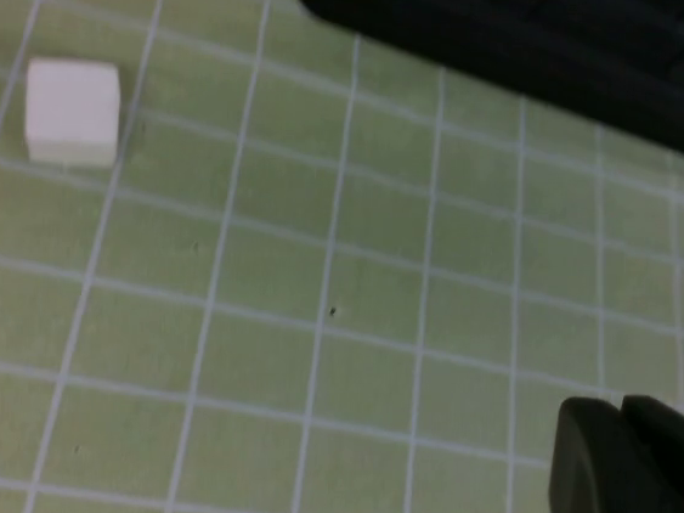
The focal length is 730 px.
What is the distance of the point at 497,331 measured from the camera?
1.126ft

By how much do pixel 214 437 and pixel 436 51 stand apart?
221 millimetres

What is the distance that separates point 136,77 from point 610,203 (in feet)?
0.81

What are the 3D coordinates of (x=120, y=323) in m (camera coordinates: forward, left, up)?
(0.287, 0.087, -0.027)

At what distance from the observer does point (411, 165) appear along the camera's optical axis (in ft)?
1.18

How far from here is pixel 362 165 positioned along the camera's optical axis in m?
0.35

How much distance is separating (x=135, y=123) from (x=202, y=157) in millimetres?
32

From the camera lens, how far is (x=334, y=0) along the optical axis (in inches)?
14.27

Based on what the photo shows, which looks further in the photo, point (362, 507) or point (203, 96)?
point (203, 96)

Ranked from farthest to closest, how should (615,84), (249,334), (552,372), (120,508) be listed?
(615,84), (552,372), (249,334), (120,508)

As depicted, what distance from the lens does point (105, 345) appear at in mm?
283

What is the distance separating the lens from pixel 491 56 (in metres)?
0.38

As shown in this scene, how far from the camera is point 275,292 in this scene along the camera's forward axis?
0.31 meters

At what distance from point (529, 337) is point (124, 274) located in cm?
18.6

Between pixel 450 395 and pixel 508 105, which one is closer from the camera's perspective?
pixel 450 395

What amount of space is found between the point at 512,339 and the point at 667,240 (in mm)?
119

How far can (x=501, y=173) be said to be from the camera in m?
0.38

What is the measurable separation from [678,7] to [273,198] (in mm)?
290

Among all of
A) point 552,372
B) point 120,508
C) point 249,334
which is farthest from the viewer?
point 552,372

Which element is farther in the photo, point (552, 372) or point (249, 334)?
point (552, 372)

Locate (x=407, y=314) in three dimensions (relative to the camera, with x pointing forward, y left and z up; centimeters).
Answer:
(33.0, -3.0, -2.6)

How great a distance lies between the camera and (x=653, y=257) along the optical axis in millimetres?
391

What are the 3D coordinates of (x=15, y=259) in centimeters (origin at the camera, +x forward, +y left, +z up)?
(28.2, 12.6, -0.1)
